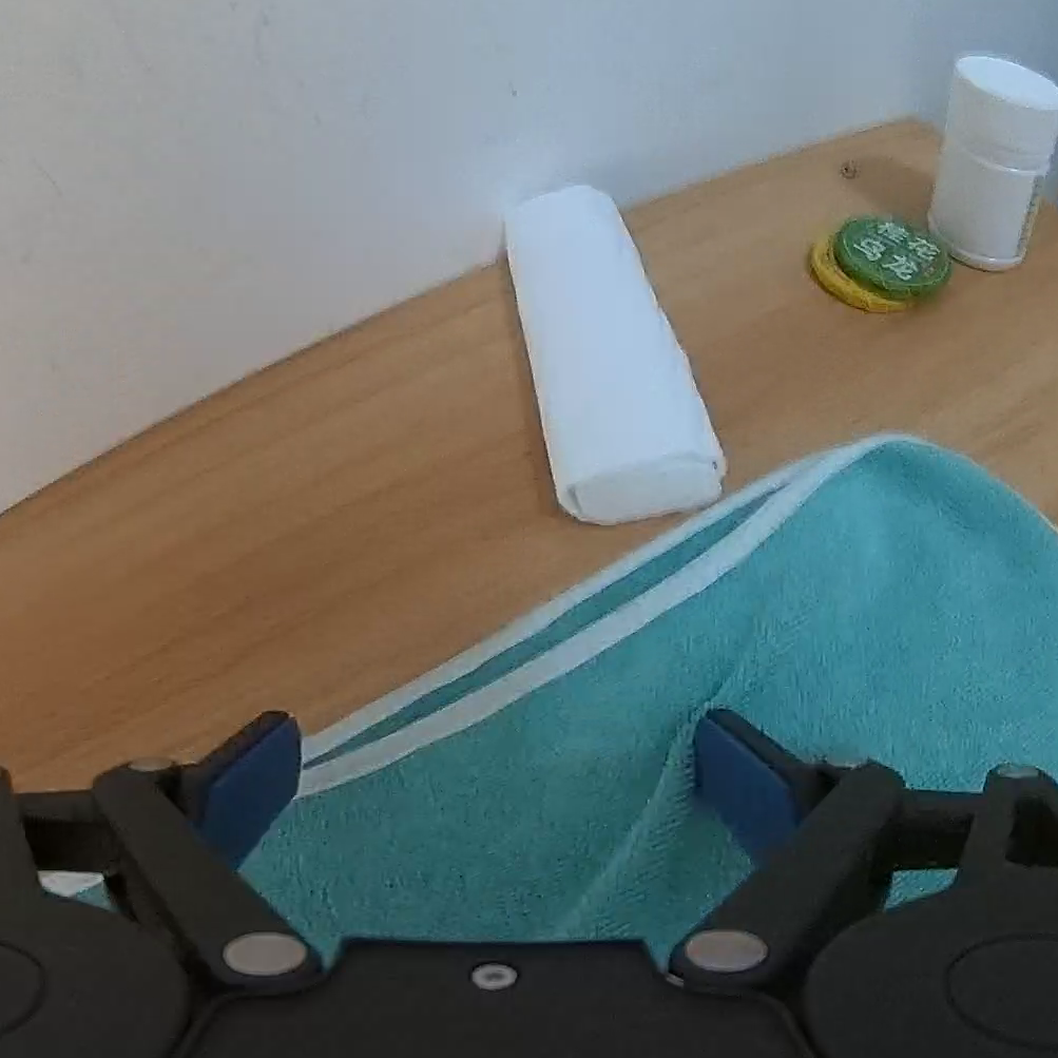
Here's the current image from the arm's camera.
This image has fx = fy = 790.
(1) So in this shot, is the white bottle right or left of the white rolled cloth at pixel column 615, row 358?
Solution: right
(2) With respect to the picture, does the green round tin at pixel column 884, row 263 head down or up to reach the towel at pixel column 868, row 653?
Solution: down
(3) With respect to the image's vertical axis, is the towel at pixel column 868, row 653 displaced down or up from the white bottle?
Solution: down
